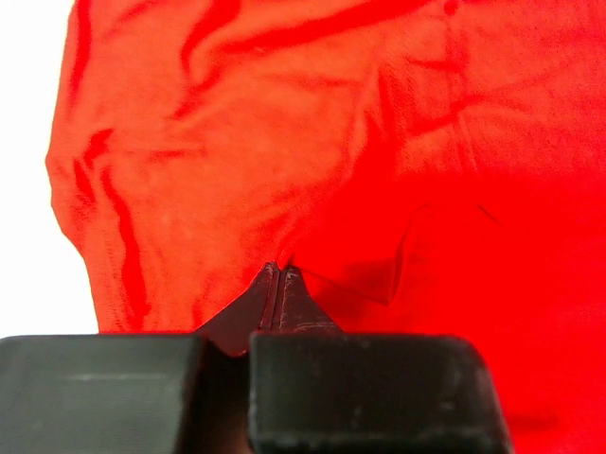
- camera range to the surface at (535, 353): 6.4 in.
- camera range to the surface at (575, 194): 5.9 in.
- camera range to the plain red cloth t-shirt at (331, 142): 7.0 in.
